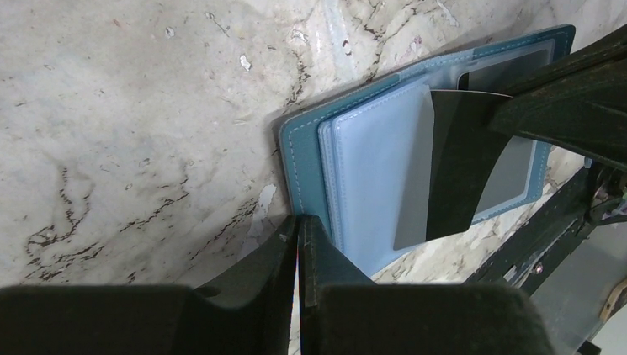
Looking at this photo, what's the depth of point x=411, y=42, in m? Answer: 0.151 m
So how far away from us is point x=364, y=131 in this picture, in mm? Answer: 143 mm
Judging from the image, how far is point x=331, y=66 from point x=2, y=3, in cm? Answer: 9.2 cm
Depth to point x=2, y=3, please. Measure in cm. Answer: 8.0 cm
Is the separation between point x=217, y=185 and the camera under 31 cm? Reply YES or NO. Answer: YES
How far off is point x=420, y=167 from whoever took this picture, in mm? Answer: 171 mm
